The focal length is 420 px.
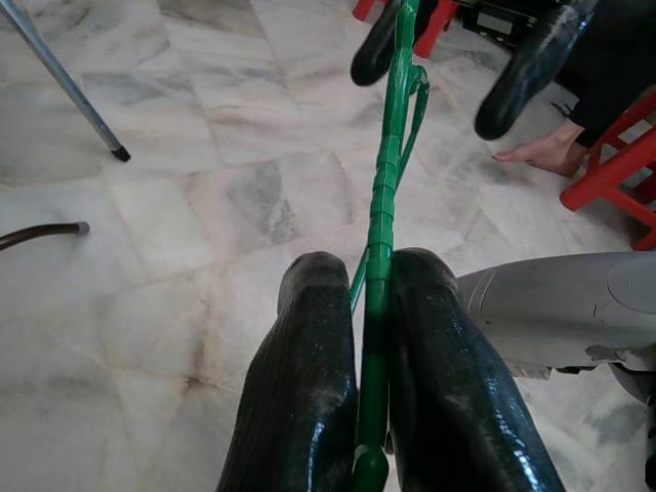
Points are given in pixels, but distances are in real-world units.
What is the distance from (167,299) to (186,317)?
0.053m

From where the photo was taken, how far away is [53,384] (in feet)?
2.369

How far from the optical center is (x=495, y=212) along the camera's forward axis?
1280 millimetres

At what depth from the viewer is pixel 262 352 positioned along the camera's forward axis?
67mm

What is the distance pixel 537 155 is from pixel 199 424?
1239mm

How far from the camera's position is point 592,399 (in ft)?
3.456

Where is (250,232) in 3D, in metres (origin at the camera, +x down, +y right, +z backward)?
(-0.034, -0.195, -0.985)

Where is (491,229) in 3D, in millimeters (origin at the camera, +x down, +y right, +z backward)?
(-52, 472, -1238)

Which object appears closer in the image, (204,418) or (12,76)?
(204,418)

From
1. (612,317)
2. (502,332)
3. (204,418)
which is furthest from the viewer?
(204,418)

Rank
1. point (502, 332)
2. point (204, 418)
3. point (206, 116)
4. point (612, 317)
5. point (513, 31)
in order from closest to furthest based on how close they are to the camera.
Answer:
point (513, 31)
point (612, 317)
point (502, 332)
point (204, 418)
point (206, 116)

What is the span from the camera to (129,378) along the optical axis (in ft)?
2.487

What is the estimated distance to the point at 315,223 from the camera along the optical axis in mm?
1050

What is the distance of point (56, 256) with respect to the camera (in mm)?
834

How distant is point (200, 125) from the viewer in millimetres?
1103

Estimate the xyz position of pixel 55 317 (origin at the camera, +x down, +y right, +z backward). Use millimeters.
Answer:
(134, -525, -780)

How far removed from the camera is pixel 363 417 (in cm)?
7.2

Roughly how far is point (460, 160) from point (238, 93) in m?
0.729

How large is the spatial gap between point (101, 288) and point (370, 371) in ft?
2.909

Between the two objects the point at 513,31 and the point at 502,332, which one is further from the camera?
the point at 502,332

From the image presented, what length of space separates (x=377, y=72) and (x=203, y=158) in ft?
3.079

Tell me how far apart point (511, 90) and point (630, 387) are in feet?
0.766

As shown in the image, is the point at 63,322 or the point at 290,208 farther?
the point at 290,208
